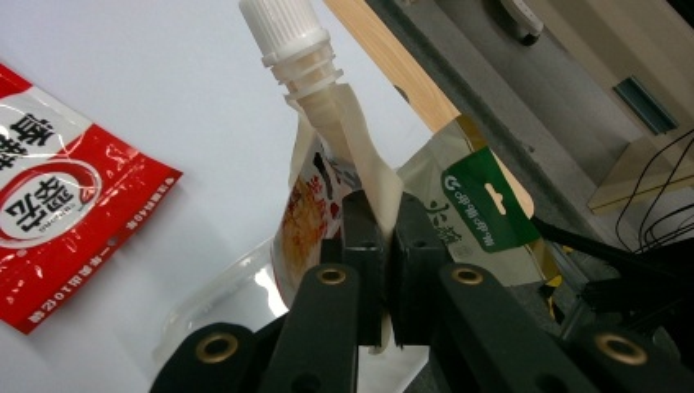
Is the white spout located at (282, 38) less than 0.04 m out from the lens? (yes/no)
no
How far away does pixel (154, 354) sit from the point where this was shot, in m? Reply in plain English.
I'd estimate 0.278 m.
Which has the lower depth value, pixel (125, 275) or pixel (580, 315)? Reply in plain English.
Closer: pixel (125, 275)
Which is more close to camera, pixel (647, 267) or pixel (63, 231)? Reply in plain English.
Pixel (63, 231).
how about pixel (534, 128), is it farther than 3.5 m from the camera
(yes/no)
no
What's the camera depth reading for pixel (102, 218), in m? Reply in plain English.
Roughly 0.290 m.
